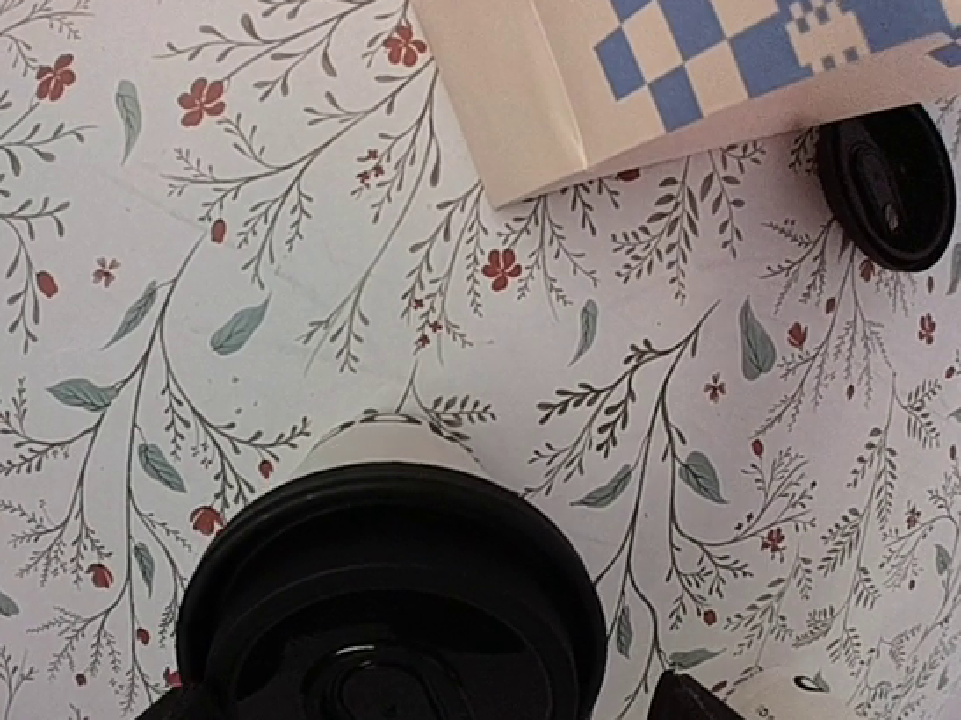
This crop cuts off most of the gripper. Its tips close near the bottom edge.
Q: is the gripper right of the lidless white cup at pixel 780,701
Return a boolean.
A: false
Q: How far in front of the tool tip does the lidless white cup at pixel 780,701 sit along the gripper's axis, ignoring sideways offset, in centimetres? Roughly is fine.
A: 9 centimetres
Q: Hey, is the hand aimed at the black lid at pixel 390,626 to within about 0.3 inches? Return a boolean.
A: false
